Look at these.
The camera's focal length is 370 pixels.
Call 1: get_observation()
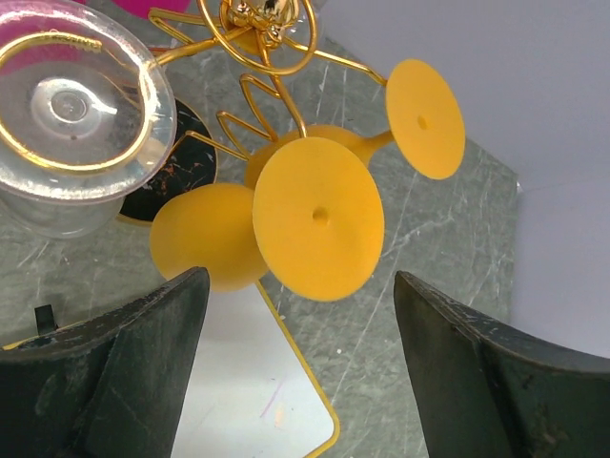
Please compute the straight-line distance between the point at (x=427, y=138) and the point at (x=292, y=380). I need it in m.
0.276 m
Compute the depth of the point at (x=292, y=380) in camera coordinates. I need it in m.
0.384 m
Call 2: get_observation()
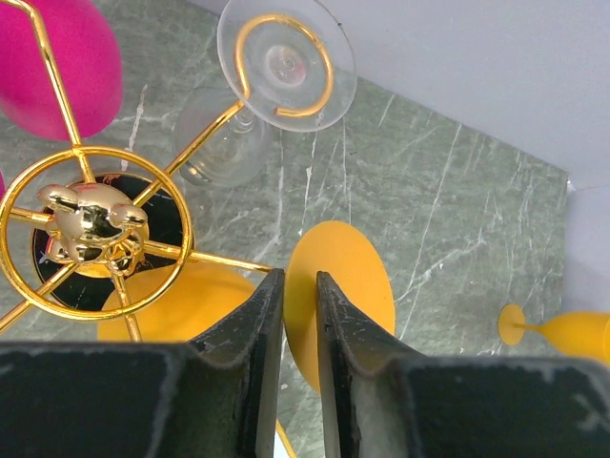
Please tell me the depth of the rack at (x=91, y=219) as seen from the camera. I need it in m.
0.113 m
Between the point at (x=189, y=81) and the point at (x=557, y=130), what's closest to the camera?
The point at (x=189, y=81)
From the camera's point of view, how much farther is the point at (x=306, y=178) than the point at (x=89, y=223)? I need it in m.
0.395 m
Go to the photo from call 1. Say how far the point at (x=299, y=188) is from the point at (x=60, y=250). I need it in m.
0.318 m
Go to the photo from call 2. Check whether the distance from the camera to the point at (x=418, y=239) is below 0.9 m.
Yes
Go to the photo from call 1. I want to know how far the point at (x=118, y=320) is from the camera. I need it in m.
0.094 m
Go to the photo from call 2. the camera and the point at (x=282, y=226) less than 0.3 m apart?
No
